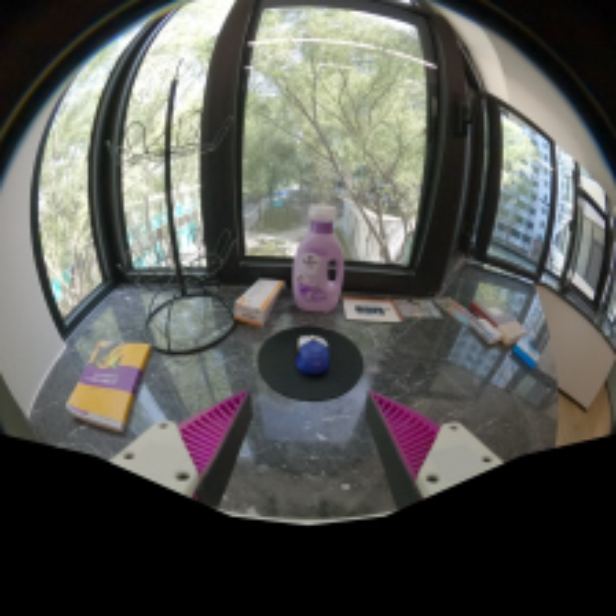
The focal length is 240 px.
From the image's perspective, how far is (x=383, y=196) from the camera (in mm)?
634

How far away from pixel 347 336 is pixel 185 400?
1.247 feet

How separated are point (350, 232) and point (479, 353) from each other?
513mm

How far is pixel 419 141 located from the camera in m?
0.53

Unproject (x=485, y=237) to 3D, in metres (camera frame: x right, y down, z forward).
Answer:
(1.027, -0.402, 1.068)

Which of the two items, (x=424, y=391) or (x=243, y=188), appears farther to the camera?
(x=243, y=188)

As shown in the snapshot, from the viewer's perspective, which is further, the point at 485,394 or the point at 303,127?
the point at 303,127

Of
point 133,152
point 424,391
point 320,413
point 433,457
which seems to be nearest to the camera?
point 433,457

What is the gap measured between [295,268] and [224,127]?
1.407 feet

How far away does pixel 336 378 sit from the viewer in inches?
17.70

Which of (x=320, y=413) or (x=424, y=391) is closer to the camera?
(x=320, y=413)

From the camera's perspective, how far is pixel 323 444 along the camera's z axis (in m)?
0.33

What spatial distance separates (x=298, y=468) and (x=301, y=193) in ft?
2.15

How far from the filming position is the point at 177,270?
497 mm

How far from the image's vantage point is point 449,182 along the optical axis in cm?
51.7

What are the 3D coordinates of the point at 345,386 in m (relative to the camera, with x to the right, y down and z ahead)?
(0.069, 0.149, 0.433)

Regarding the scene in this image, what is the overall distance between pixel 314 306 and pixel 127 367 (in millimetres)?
483

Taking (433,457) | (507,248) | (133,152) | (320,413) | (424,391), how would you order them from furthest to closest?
(507,248) → (133,152) → (424,391) → (320,413) → (433,457)

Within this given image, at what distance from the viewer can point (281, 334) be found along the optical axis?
555 millimetres

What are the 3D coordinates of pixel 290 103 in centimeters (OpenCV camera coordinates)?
(-5.0, -56.2, 47.7)

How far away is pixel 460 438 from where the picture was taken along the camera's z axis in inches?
3.21

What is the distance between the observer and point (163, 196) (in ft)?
2.00

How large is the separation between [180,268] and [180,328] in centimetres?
15.2
